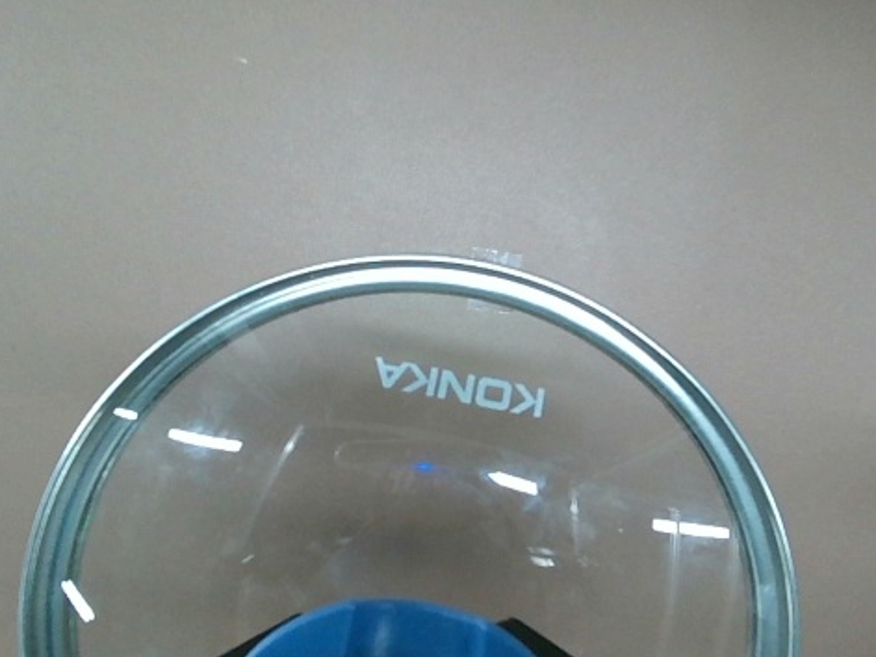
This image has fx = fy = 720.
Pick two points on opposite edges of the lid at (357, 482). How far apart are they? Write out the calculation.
Physical span ~ 15.7 cm
Edge pixels: (51, 480), (766, 485)
Span in the image = sqrt((766 - 51)**2 + (485 - 480)**2) = 715 px
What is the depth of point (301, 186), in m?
0.346
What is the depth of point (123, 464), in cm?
36.3
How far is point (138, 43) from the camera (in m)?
0.339
